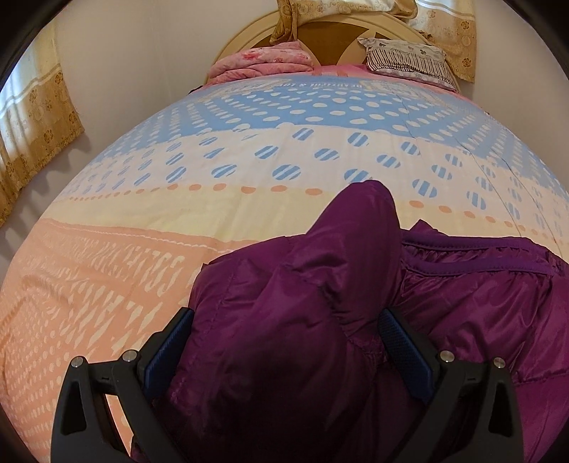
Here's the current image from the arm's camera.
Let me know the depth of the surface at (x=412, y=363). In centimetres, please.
Approx. 6.4 centimetres.
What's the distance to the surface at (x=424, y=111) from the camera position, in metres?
Approx. 0.366 metres.
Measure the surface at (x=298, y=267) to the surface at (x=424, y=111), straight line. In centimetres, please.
Approx. 53.0 centimetres.
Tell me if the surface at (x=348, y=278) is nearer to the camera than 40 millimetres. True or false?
False.
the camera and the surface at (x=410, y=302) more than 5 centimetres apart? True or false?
True.
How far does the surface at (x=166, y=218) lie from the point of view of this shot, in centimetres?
Approx. 19.3 centimetres.
